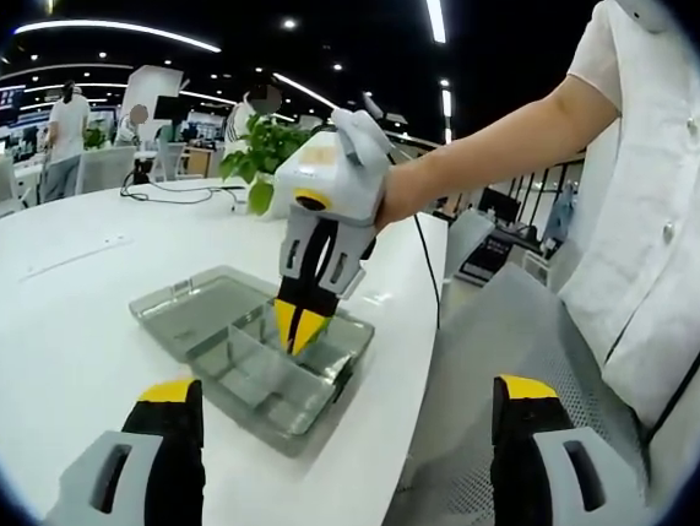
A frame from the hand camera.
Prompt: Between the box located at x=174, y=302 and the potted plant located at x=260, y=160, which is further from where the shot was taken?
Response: potted plant

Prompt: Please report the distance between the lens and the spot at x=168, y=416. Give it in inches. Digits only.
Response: 2.4

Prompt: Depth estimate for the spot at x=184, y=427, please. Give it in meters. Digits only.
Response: 0.059

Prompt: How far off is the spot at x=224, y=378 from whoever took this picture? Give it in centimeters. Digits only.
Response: 21.0

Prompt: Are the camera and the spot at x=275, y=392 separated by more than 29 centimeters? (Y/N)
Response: N

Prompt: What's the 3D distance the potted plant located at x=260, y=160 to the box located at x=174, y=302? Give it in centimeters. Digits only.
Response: 50.4

